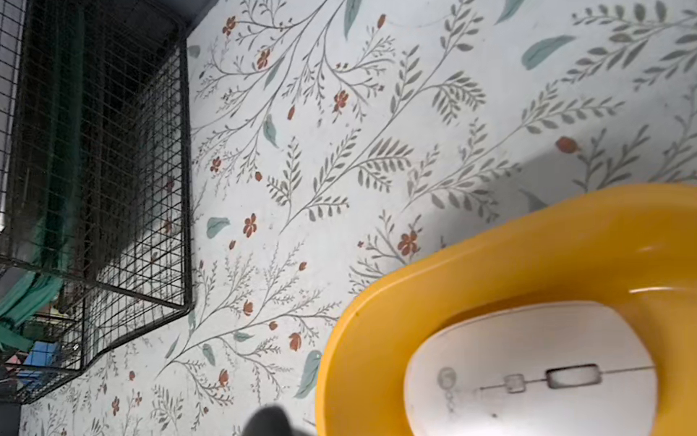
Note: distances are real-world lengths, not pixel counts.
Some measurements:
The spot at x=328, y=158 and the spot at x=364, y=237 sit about 65 millimetres from each other.
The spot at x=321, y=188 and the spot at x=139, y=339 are 244 millimetres apart.
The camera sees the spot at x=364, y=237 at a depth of 297 millimetres.
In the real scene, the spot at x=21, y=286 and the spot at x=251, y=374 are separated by 195 millimetres, point to point.
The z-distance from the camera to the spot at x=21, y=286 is 344 millimetres.
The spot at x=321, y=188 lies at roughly 331 millimetres from the camera.
